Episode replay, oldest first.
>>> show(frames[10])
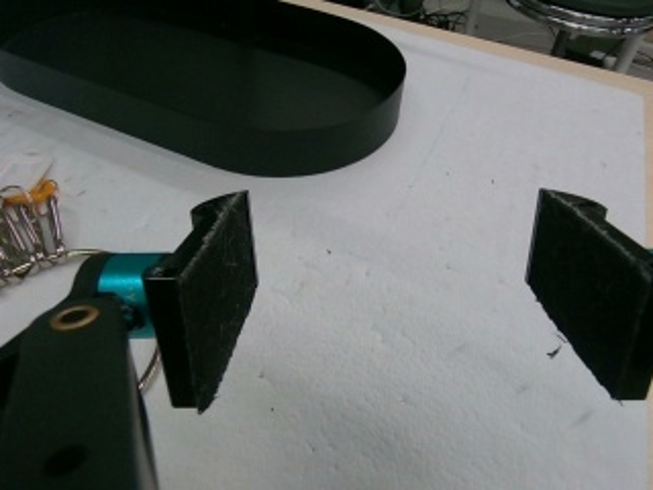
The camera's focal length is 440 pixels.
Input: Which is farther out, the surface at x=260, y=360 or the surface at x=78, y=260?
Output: the surface at x=78, y=260
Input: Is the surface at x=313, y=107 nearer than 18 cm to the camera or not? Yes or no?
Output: no
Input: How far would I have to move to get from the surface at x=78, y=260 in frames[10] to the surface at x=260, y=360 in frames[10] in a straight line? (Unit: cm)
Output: about 9.5 cm
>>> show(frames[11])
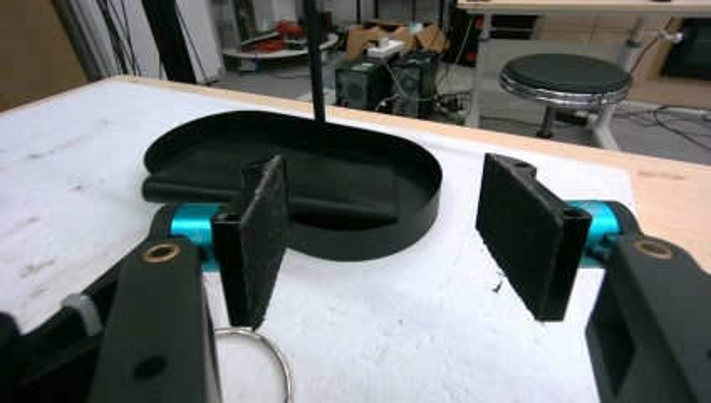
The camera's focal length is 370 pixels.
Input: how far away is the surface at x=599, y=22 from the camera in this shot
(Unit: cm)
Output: about 164.5 cm
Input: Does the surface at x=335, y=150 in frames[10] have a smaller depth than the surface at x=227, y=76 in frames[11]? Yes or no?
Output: yes
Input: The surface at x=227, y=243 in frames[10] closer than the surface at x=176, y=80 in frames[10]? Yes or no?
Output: yes
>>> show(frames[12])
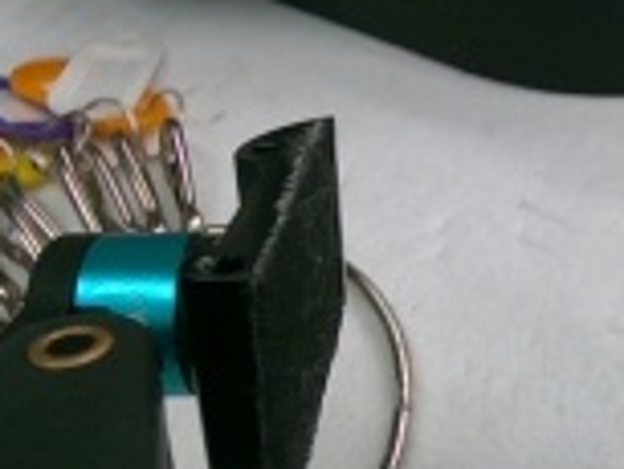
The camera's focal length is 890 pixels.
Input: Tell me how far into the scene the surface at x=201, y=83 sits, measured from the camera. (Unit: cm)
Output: about 24.6 cm
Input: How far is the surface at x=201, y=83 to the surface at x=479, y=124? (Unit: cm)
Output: about 7.7 cm
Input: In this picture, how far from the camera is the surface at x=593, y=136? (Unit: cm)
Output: about 21.1 cm
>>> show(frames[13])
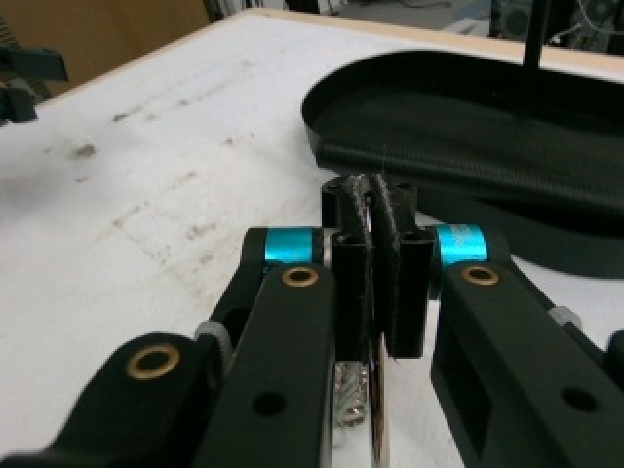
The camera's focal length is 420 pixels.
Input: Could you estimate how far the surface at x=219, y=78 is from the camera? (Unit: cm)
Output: about 49.9 cm
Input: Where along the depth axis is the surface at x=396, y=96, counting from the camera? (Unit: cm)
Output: about 37.9 cm
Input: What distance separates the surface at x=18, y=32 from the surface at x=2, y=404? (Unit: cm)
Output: about 153.9 cm
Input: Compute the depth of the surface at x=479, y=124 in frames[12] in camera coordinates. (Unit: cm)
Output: about 22.0 cm
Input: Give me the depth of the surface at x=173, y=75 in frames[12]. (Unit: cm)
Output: about 25.1 cm
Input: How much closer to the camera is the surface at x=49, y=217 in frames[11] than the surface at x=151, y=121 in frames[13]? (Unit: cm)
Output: 12.4 cm
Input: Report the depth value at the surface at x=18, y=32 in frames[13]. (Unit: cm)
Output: about 135.8 cm
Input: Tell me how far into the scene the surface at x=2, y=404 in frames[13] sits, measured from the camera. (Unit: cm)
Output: about 22.9 cm
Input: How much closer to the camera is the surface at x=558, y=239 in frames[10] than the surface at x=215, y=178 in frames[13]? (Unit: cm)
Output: 25.0 cm
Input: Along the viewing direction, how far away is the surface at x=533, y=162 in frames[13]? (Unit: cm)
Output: about 22.1 cm
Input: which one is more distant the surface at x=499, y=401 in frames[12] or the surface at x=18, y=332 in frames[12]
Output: the surface at x=499, y=401 in frames[12]
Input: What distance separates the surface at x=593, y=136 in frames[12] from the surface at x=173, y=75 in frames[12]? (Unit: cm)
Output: about 11.5 cm
